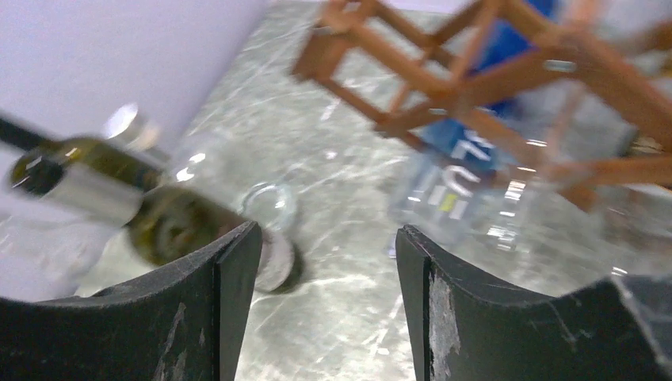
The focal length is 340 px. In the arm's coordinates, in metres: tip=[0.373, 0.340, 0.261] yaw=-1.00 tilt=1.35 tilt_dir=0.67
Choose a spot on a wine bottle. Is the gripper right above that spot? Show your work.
Wine bottle: at (89, 151)
Going straight down, the gripper lands at: (433, 305)
Offset right in the picture ≈ -0.312 m
Offset up in the picture ≈ 0.149 m
Picture right, in the arm's axes = (cos(yaw), sin(yaw)) = (cos(-1.00), sin(-1.00)) = (0.540, -0.841)
Picture up, in the arm's axes = (-sin(yaw), cos(yaw)) = (0.841, 0.540)
Move = offset right · picture right + offset up · picture up = -0.312 · (0.540, -0.841) + 0.149 · (0.841, 0.540) = (-0.043, 0.343) m
New position = tip + move = (0.373, 0.340) + (-0.043, 0.343) = (0.330, 0.683) m
Length of the move = √((-0.043)² + 0.343²) = 0.346 m
Lined up (within 0.02 m)? 0.346 ≥ 0.02, so no
